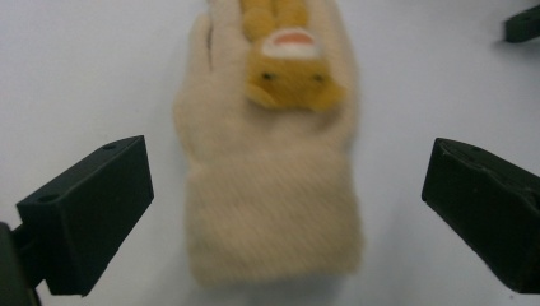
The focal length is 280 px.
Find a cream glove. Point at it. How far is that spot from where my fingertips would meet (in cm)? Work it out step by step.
Where the fingertips would meet: pixel (294, 158), depth ≈ 11.2 cm
Cream glove: pixel (274, 185), depth ≈ 12.3 cm
Forward = object depth - fingertip depth = 12.3 - 11.2 = 1.1 cm
Right of the fingertips ≈ -0.8 cm
Down from the fingertips ≈ 1.2 cm
Total distance = sqrt(forward^2 + right^2 + down^2) = sqrt(1.1^2 + (-0.8)^2 + 1.2^2) = 1.8 cm
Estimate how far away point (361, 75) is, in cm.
19.0
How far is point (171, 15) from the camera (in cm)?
20.2
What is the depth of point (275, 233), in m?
0.117
